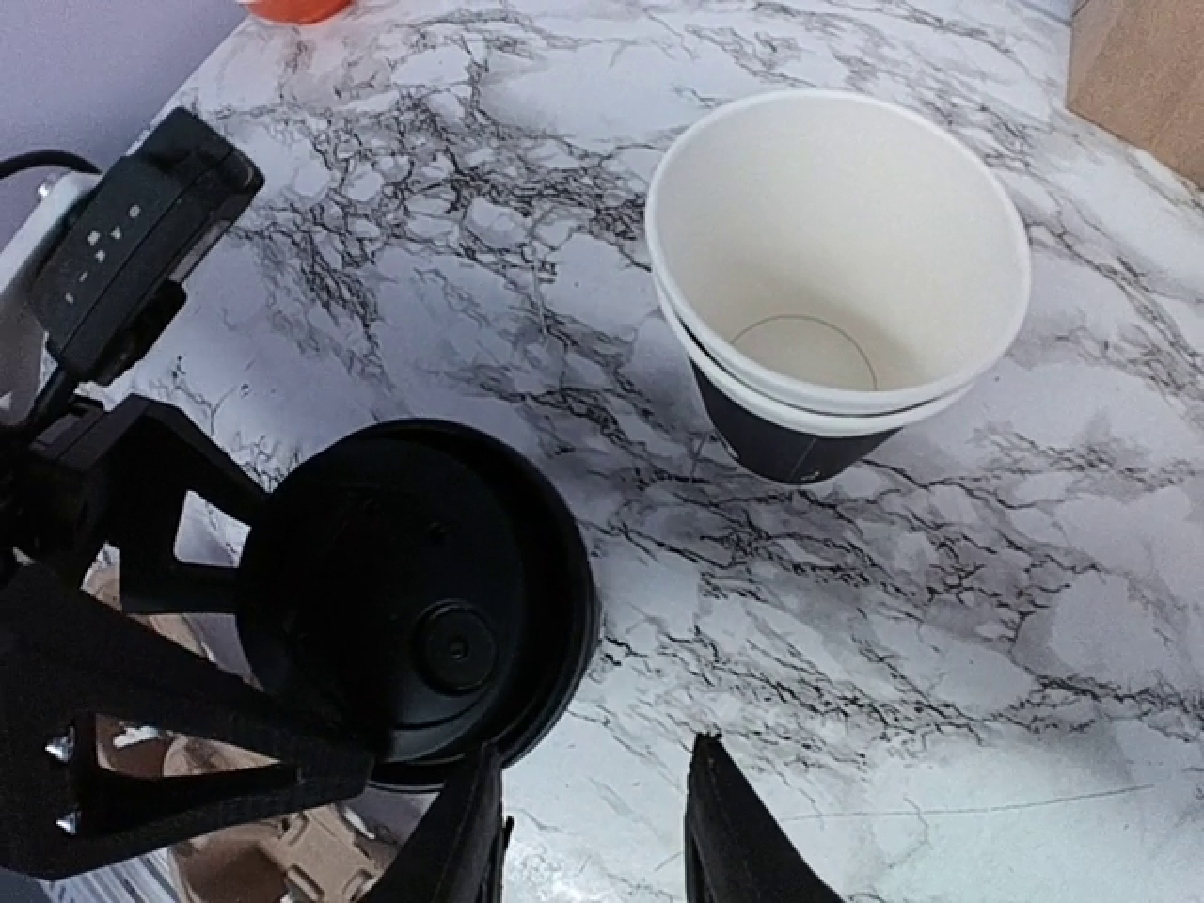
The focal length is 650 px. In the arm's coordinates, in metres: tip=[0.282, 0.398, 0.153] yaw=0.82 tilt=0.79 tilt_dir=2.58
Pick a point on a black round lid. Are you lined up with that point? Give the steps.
Black round lid: at (420, 602)
Going straight down, the gripper lands at: (661, 704)
Error right in the picture ~ -0.041 m
Error up in the picture ~ 0.030 m
Picture right, in the arm's axes = (cos(yaw), sin(yaw)) = (cos(0.82), sin(0.82)) = (0.682, 0.731)
Picture up, in the arm's axes = (-sin(yaw), cos(yaw)) = (-0.731, 0.682)
Move = error right * picture right + error up * picture up = -0.041 * (0.682, 0.731) + 0.030 * (-0.731, 0.682) = (-0.050, -0.010) m
Target = tip + move = (0.282, 0.398) + (-0.050, -0.010) = (0.232, 0.388) m
Length of the move = sqrt((-0.050)**2 + (-0.010)**2) = 0.051 m
Lined up (within 0.02 m)? 0.051 >= 0.02, so no
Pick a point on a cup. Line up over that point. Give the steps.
Cup: at (841, 254)
Going straight down, the gripper lands at: (661, 704)
Error right in the picture ~ 0.068 m
Error up in the picture ~ 0.136 m
Picture right, in the arm's axes = (cos(yaw), sin(yaw)) = (cos(0.82), sin(0.82)) = (0.682, 0.731)
Picture up, in the arm's axes = (-sin(yaw), cos(yaw)) = (-0.731, 0.682)
Move = error right * picture right + error up * picture up = 0.068 * (0.682, 0.731) + 0.136 * (-0.731, 0.682) = (-0.053, 0.142) m
Target = tip + move = (0.282, 0.398) + (-0.053, 0.142) = (0.229, 0.540) m
Length of the move = sqrt((-0.053)**2 + 0.142**2) = 0.152 m
Lined up before moving (within 0.02 m)? 0.152 >= 0.02, so no
